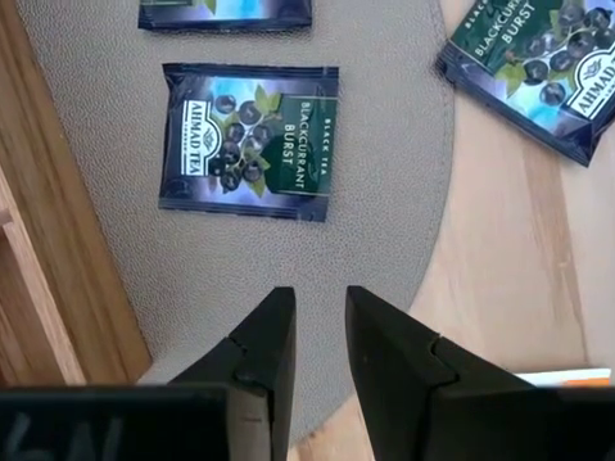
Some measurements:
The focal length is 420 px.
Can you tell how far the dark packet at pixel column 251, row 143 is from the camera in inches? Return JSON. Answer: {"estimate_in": 7.0}
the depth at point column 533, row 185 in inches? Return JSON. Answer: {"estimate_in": 7.1}
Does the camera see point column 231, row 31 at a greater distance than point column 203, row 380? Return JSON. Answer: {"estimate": true}
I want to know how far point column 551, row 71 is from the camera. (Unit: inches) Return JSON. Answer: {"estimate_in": 6.8}
